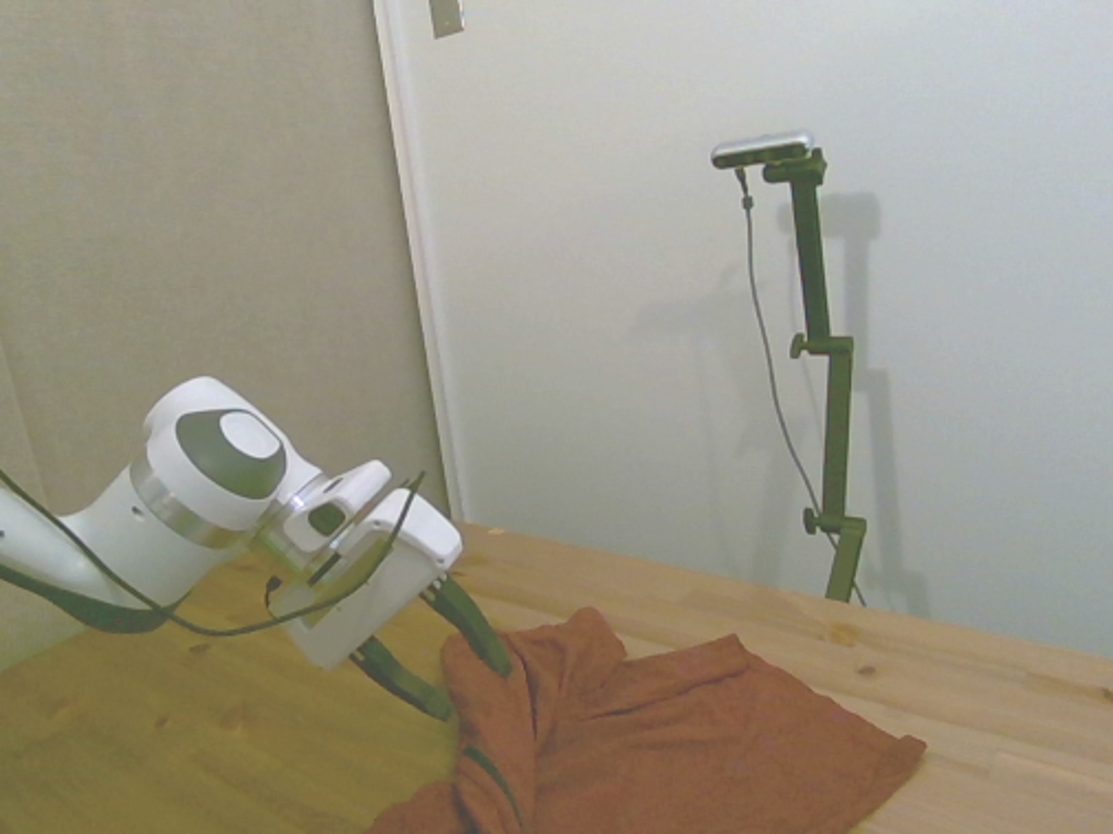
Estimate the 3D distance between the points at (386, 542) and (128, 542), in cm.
18.9
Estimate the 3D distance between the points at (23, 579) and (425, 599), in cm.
28.9
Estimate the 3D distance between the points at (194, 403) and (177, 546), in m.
0.122
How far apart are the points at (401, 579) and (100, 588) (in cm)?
21.9
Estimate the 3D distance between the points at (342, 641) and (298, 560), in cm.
9.9
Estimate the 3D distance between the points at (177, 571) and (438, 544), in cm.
19.1
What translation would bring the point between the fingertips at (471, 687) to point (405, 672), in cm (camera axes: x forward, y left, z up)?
1.8, 5.8, 0.8
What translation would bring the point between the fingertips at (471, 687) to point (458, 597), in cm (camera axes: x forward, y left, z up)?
-2.9, 1.0, 8.3
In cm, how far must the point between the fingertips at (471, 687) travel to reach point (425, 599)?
9.7
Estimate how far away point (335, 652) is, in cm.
74.9
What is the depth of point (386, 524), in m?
0.661
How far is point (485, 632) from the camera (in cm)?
70.3
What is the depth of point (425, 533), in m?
0.663
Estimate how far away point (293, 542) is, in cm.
68.2
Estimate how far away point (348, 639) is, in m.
0.736
